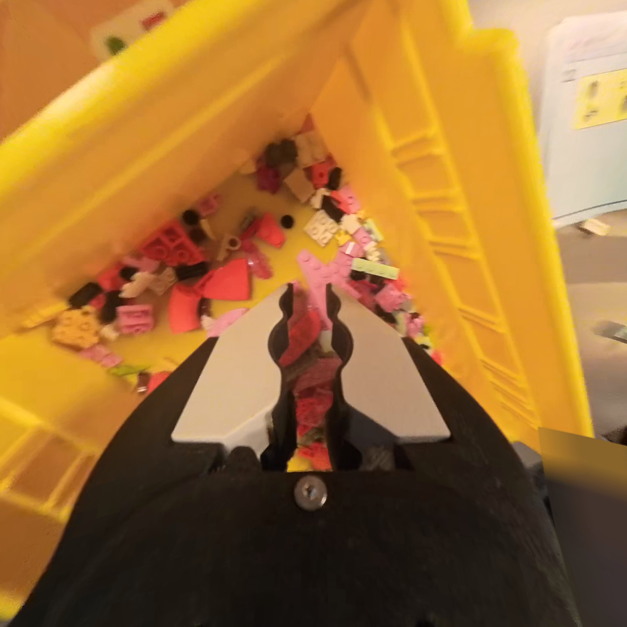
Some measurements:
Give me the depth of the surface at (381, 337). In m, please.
0.096
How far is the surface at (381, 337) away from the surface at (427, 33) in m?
0.089
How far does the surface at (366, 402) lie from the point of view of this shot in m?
0.072
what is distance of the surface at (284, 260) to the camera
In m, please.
0.166
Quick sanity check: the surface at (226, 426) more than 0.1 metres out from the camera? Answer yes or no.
no
